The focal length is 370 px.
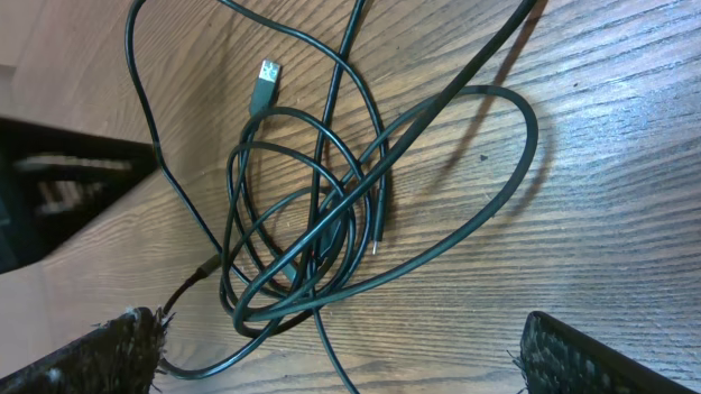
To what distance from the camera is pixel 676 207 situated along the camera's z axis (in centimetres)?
13.5

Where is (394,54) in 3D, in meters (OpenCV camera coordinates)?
(0.024, -0.079, 0.200)

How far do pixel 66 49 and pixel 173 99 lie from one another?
33.2 cm

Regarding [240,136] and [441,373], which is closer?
[441,373]

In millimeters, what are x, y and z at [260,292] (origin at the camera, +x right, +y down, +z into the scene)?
(-70, 74, 281)

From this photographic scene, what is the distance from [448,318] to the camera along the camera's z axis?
0.196m

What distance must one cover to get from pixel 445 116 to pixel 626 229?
0.092 m

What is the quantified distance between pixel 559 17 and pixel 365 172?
120 mm

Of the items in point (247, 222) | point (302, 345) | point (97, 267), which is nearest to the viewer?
point (302, 345)

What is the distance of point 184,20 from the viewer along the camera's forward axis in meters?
0.326

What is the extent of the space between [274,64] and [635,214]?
0.732 ft

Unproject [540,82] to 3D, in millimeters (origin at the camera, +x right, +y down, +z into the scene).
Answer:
(83, -50, 158)

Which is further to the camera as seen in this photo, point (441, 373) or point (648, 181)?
point (441, 373)

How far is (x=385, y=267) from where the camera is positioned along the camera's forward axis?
21.8cm

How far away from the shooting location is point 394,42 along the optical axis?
0.200 meters

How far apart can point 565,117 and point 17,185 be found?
0.240 meters

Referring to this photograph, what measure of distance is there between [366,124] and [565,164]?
0.107m

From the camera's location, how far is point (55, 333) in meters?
0.721

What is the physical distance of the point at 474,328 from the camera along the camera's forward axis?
0.614ft

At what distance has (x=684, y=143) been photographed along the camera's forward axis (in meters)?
0.132

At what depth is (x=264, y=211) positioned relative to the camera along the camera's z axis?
0.925 feet

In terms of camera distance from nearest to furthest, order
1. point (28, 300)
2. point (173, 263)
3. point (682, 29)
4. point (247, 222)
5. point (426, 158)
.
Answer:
point (682, 29)
point (426, 158)
point (247, 222)
point (173, 263)
point (28, 300)
